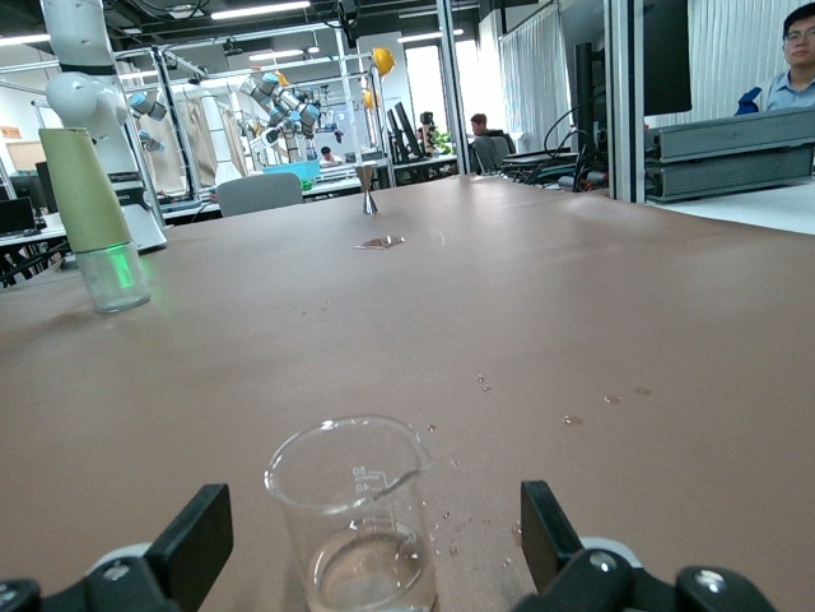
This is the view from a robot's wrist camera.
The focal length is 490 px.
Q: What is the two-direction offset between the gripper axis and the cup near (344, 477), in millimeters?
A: Left: 20 mm, down: 30 mm.
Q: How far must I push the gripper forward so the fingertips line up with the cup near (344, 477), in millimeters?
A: Around 70 mm.
